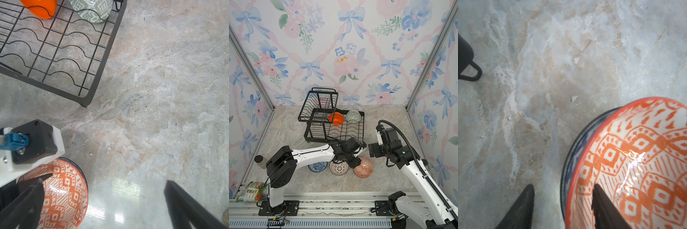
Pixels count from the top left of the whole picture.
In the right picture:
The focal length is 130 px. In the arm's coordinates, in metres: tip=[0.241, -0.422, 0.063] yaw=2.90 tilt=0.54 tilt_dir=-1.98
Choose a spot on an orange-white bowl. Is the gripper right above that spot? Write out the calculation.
Orange-white bowl: pixel (651, 168)
Where the gripper would land: (562, 191)
Offset right in the picture ≈ 0.087 m
Offset up in the picture ≈ 0.007 m
Picture right, in the arm's axes = (cos(yaw), sin(yaw)) = (cos(2.90), sin(2.90)) = (-0.971, 0.239)
Picture up, in the arm's axes = (-sin(yaw), cos(yaw)) = (-0.239, -0.971)
Move = offset right × picture right + offset up × picture up = 0.087 × (-0.971, 0.239) + 0.007 × (-0.239, -0.971) = (-0.086, 0.014) m
Goal = tip + move = (0.241, -0.422) + (-0.086, 0.014) = (0.155, -0.408) m
Distance to move = √((-0.086)² + 0.014²) = 0.087 m
Lined up (within 0.02 m)? 0.087 ≥ 0.02, so no
